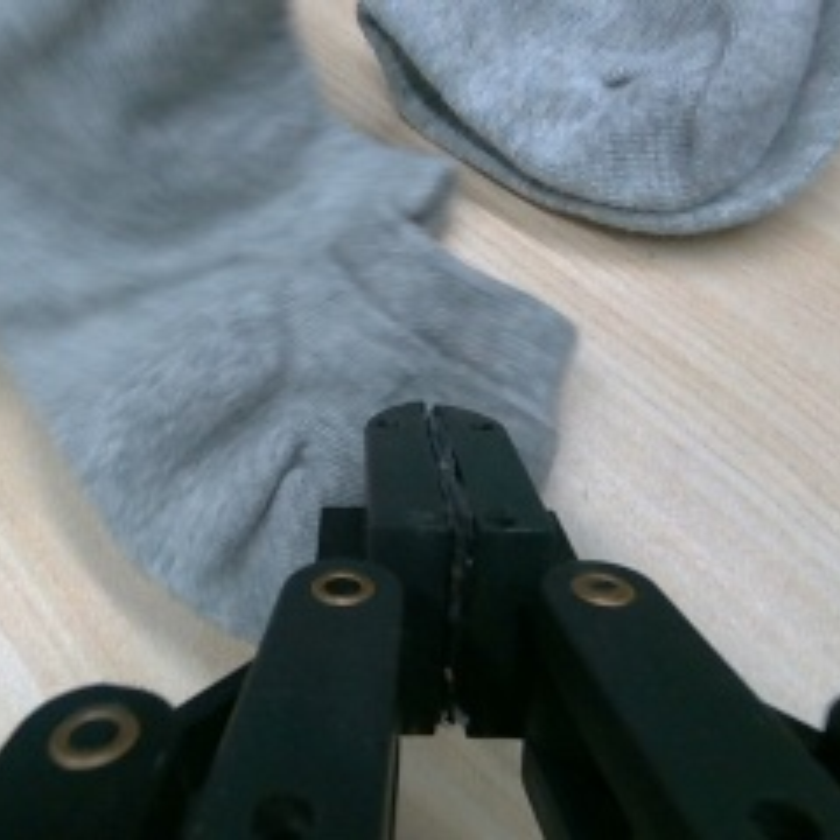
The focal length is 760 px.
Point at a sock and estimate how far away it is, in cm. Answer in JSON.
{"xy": [218, 292], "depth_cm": 11.6}
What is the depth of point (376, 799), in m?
0.046
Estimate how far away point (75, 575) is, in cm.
11.4
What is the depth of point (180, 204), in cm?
12.6
